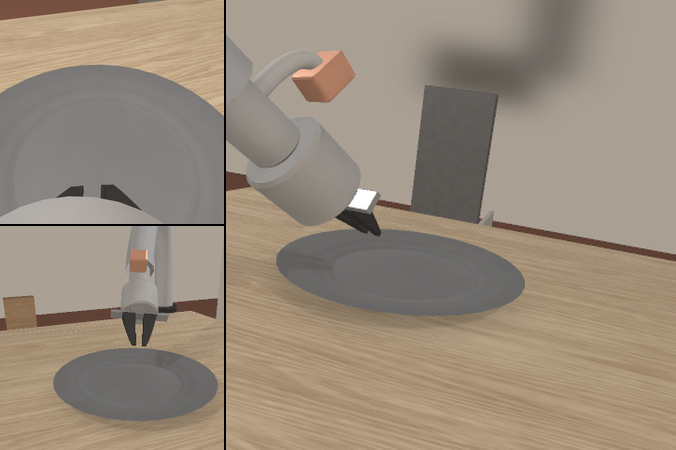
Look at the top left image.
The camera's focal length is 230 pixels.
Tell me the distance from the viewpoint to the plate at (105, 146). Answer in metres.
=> roughly 0.210 metres
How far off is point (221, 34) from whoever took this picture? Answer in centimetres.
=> roughly 38.8 centimetres
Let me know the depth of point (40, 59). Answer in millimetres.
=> roughly 304 millimetres
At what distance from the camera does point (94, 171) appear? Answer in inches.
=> roughly 7.6 inches
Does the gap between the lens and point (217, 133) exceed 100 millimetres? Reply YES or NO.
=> YES
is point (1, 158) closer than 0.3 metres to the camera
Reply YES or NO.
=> YES
